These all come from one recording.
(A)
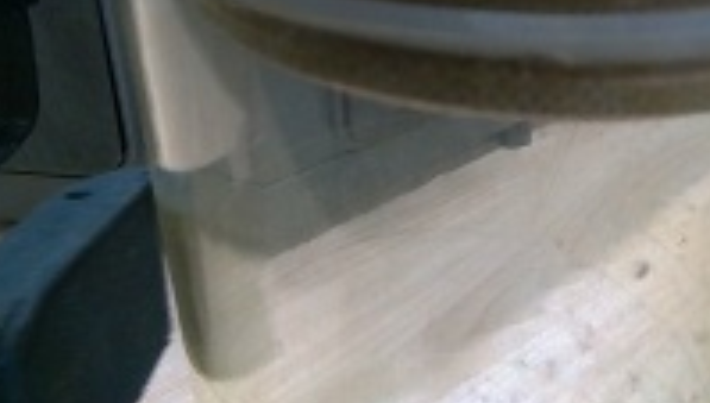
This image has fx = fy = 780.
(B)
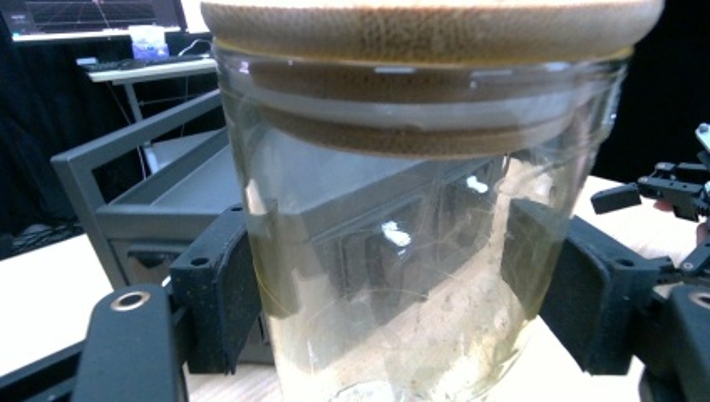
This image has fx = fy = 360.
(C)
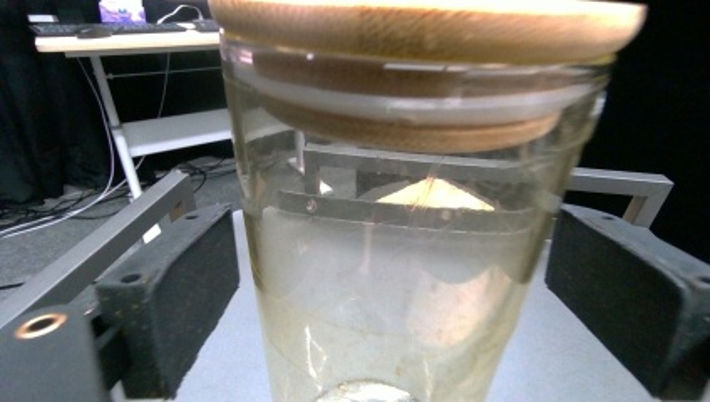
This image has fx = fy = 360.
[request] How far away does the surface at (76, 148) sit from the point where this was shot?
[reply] 63.3 inches.
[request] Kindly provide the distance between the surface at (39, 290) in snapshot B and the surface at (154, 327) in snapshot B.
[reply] 18.1 inches.
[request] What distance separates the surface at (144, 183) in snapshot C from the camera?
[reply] 70.1 inches.
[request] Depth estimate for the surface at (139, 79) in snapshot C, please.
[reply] 61.0 inches.
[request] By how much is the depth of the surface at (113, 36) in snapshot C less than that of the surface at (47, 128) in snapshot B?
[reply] 20.2 inches.
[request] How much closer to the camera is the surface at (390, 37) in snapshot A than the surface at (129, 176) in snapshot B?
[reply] 73.1 inches.
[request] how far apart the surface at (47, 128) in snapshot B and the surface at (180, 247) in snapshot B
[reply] 76.1 inches.
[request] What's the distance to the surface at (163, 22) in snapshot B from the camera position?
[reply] 63.2 inches.
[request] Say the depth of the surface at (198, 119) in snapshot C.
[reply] 66.1 inches.
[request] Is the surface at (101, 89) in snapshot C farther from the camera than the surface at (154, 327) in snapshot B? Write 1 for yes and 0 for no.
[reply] 1
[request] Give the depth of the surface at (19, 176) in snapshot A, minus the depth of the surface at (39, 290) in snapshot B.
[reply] -6.0 inches.
